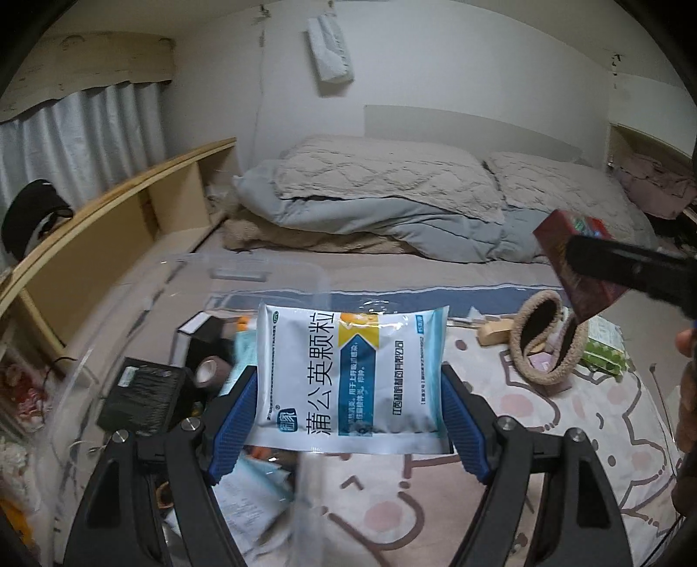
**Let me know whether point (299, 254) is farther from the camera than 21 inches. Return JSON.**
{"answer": true}

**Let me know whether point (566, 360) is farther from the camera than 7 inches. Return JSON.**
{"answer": true}

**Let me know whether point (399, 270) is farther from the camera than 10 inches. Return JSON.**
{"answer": true}

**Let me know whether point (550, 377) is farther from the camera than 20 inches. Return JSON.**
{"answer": false}

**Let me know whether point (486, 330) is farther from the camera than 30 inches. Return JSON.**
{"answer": false}

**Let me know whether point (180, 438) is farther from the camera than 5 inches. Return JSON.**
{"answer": false}

